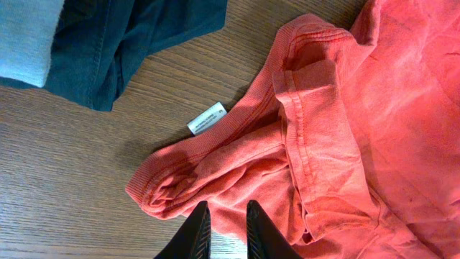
1. Question for the scene: gripper goes 5 centimetres ahead in its facing direction — is the white label at 207,118 still beyond it?
Yes
2. Left or right: where is the white label at 207,118 relative to the jaws?
Going by the photo, left.
